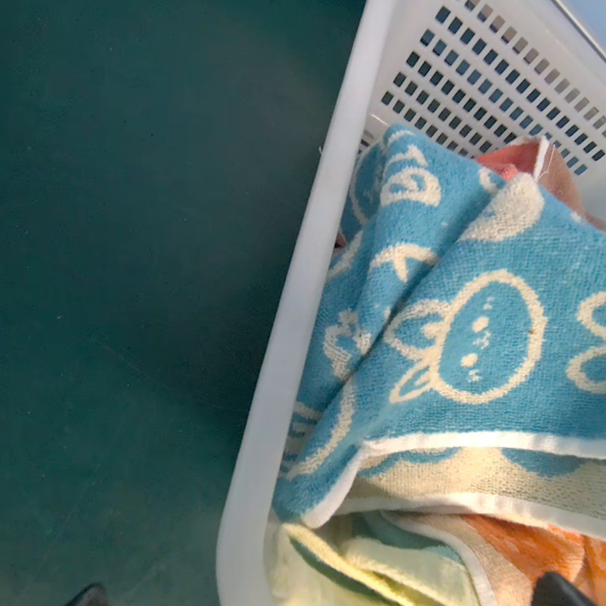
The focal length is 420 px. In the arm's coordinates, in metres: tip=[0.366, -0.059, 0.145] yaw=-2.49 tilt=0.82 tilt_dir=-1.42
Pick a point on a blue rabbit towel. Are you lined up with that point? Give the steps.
Blue rabbit towel: at (531, 379)
Spot straight below the gripper: (273, 556)
Offset right in the image ≈ 0.099 m
Offset up in the image ≈ 0.051 m
Image right, in the arm's axes = (cos(yaw), sin(yaw)) = (cos(-2.49), sin(-2.49)) = (-0.795, -0.606)
Image up, in the arm's axes = (-sin(yaw), cos(yaw)) = (0.606, -0.795)
Move = offset right × image right + offset up × image up = 0.099 × (-0.795, -0.606) + 0.051 × (0.606, -0.795) = (-0.048, -0.101) m
New position = tip + move = (0.366, -0.059) + (-0.048, -0.101) = (0.318, -0.160) m
Distance to move = √((-0.048)² + (-0.101)²) = 0.112 m
Lined up (within 0.02 m)? 0.112 ≥ 0.02, so no
